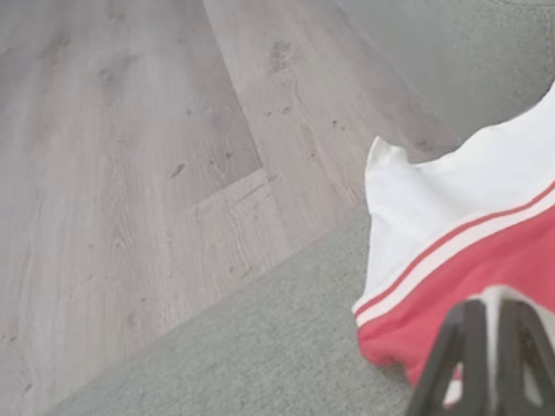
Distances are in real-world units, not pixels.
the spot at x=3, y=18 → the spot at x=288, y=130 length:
6.6 ft.
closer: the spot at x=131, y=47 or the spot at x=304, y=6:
The spot at x=304, y=6.
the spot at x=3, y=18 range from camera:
9.5 ft.
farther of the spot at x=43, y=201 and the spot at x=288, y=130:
The spot at x=43, y=201.
